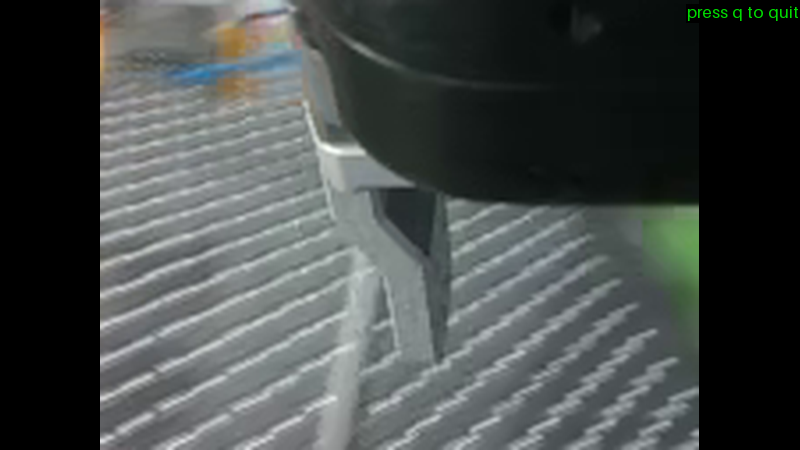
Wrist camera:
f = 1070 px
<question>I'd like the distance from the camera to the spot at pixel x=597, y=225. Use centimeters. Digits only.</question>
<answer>49.1</answer>
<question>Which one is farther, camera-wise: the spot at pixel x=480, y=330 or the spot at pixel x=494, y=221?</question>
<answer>spot at pixel x=494, y=221</answer>
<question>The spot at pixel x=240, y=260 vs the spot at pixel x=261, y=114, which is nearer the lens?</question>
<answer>spot at pixel x=240, y=260</answer>
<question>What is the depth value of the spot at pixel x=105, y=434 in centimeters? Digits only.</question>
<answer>30.0</answer>
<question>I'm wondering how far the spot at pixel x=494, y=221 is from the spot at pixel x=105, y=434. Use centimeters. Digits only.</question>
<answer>21.9</answer>
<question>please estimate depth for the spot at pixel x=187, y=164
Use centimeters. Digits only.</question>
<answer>47.1</answer>
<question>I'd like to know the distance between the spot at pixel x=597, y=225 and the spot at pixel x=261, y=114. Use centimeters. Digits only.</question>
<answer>17.3</answer>
